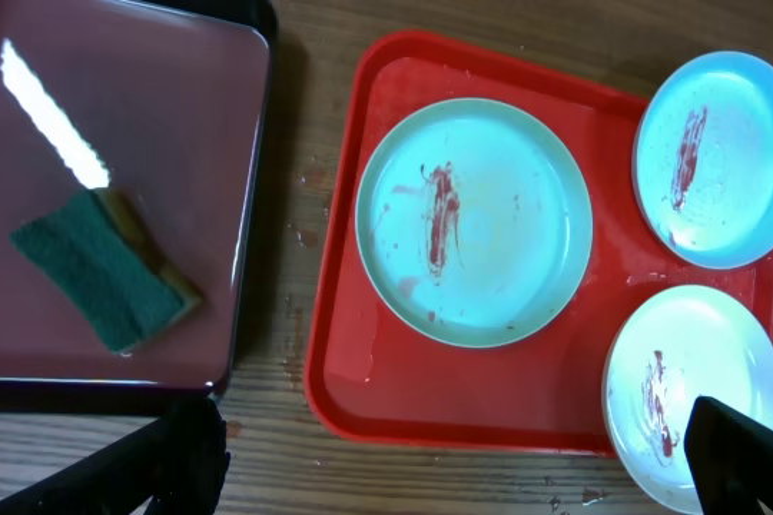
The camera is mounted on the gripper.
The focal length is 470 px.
- Scanning this image left to right, as in English, would you reach the white plate located at 692,351 before or after the centre?
- After
- Does hugging the left side of the frame give more or less clearance from the white plate located at 692,351 than hugging the right side?
- More
